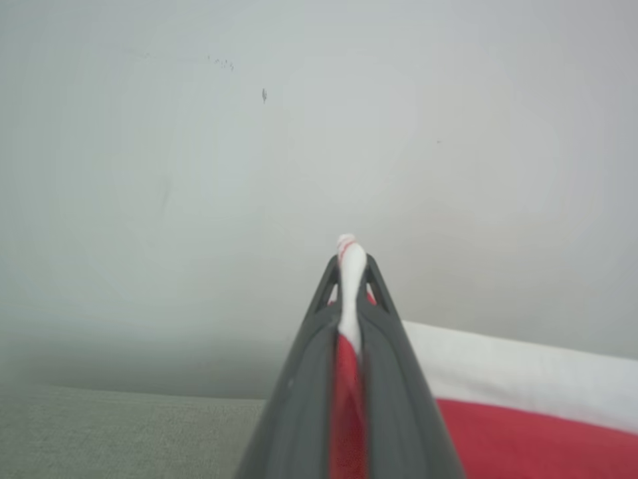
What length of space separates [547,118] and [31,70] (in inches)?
16.65

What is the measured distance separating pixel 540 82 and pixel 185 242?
35.1cm

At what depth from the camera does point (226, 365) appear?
0.42 meters

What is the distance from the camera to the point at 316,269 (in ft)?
1.12

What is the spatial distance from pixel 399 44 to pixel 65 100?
0.885 ft

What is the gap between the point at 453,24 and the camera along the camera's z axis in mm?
231

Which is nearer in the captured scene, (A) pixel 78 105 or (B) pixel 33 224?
(A) pixel 78 105

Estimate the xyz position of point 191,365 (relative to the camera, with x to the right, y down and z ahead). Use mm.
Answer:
(-161, 159, 422)

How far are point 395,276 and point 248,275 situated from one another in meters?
0.16

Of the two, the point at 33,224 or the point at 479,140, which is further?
the point at 33,224

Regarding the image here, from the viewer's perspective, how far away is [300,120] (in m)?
0.27

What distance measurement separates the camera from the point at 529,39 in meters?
0.23

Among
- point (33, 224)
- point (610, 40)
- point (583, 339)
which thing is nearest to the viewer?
point (610, 40)

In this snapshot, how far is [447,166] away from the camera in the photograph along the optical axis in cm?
28.3

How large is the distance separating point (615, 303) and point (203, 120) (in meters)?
0.49

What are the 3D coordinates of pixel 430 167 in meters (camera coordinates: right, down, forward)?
(0.100, -0.064, 0.284)

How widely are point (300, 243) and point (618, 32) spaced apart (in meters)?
0.33

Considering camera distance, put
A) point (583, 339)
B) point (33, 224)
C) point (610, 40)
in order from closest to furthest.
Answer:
point (610, 40)
point (33, 224)
point (583, 339)

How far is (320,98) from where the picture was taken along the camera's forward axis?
0.853 feet

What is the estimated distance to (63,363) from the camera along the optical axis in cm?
43.0

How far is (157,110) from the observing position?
0.27 metres

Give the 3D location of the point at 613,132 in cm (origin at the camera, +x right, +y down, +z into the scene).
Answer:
(26.2, -9.5, 26.1)

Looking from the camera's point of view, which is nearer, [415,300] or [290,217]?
[290,217]
